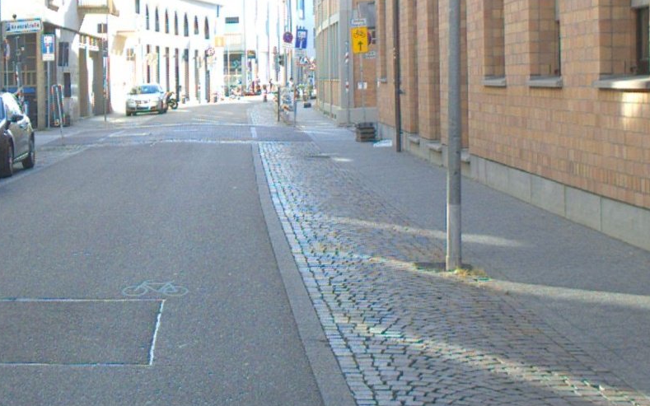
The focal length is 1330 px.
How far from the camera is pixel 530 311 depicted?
30.4ft

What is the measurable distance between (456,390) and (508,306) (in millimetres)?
2537

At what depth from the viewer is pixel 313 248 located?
1241cm

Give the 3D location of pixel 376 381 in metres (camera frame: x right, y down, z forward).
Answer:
(0.26, 0.88, 7.12)

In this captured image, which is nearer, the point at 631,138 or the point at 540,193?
the point at 631,138

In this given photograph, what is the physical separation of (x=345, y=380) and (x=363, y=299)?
8.35 ft

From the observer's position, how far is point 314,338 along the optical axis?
8.25 meters

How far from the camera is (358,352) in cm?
782

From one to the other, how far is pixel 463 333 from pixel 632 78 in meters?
4.50

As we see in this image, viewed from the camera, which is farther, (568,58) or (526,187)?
(526,187)

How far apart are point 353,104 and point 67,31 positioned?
12611mm

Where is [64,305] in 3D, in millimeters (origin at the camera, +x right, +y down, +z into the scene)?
(-1837, 698, 9339)

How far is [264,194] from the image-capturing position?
711 inches

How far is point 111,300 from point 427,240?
14.2ft

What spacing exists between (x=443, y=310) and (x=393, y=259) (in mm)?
2412

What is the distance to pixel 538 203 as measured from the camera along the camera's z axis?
16.0m

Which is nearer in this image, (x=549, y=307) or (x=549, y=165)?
(x=549, y=307)

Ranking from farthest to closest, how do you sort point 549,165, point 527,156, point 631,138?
point 527,156
point 549,165
point 631,138

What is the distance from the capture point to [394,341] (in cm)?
826

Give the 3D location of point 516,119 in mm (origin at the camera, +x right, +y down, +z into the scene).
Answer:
(2422, -1029, 17224)

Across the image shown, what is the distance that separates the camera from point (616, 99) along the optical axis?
42.4 feet

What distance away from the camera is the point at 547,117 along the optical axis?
15.5 meters

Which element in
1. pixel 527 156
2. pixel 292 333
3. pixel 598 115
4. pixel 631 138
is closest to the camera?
pixel 292 333
